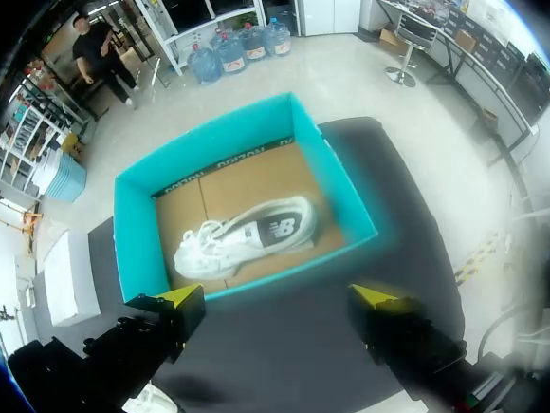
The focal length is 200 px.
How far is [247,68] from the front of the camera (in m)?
1.771

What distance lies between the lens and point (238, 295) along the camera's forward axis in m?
0.371

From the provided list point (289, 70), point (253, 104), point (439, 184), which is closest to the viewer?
point (253, 104)

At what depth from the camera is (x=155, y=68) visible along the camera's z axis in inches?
87.48

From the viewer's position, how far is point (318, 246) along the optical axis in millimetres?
373

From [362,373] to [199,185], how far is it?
1.870 ft

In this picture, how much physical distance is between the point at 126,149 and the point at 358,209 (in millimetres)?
2337

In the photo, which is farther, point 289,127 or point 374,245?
point 289,127

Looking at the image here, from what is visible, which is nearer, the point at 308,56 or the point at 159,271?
the point at 159,271

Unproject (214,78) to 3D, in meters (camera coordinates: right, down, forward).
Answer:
(-0.639, -1.359, 1.740)

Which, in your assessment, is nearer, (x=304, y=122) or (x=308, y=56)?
(x=304, y=122)

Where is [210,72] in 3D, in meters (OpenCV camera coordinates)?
(-0.672, -1.385, 1.656)

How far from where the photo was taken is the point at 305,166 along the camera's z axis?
1.418ft

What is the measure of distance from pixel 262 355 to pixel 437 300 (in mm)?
405

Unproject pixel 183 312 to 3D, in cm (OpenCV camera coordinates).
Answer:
(-4.2, 4.8, 7.6)

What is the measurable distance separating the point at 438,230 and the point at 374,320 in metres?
0.446

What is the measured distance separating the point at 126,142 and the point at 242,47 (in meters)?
1.614

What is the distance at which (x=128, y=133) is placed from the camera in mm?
1776

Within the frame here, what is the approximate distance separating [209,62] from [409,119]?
1.944 meters

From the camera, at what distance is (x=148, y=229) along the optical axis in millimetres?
392

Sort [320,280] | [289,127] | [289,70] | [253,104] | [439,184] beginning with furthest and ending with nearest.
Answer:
[289,70] → [439,184] → [289,127] → [320,280] → [253,104]

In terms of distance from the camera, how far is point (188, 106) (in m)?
1.694

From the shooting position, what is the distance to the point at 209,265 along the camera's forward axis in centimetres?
32.4
